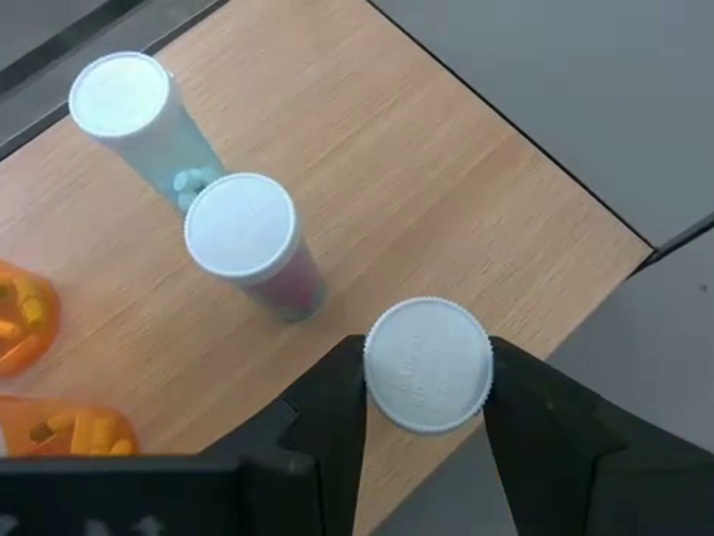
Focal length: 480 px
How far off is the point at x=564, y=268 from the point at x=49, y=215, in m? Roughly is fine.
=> Around 0.19 m.
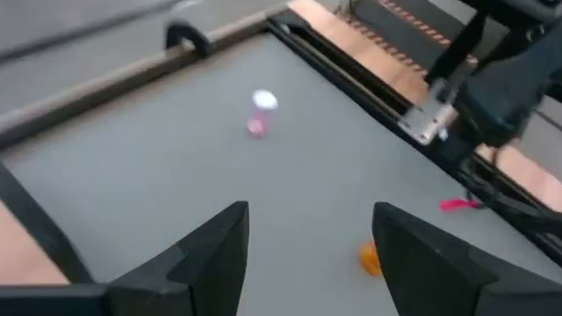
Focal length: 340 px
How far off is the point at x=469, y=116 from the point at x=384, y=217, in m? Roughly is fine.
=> Around 0.41 m.
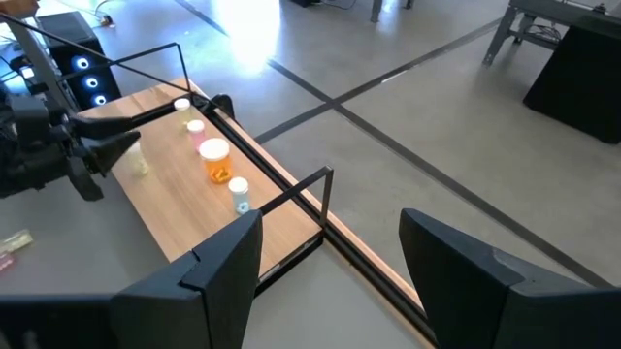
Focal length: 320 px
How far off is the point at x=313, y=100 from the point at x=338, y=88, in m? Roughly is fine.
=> Around 0.23 m.
